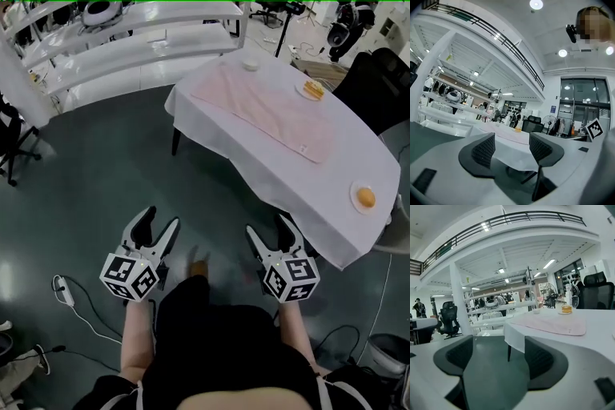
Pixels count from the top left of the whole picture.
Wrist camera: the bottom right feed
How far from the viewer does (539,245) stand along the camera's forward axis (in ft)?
6.89

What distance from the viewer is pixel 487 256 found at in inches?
86.74

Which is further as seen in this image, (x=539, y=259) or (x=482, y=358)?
(x=539, y=259)

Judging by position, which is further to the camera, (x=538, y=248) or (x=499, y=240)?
(x=538, y=248)

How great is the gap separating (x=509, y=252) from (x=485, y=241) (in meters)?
1.10

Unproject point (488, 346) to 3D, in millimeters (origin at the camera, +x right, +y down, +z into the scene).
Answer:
(-515, 898, 1469)

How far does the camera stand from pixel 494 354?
121.1 centimetres

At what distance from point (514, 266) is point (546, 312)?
11.827ft

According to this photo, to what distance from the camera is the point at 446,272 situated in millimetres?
1856

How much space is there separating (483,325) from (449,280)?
10.878ft

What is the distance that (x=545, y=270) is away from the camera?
4325mm

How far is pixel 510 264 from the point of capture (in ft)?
10.84

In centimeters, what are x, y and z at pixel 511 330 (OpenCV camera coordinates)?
(-0.6, 22.5, 70.0)

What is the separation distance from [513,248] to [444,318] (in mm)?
3039

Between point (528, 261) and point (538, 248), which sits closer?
point (538, 248)

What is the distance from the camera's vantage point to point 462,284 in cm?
174.0

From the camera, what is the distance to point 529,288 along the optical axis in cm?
209.9
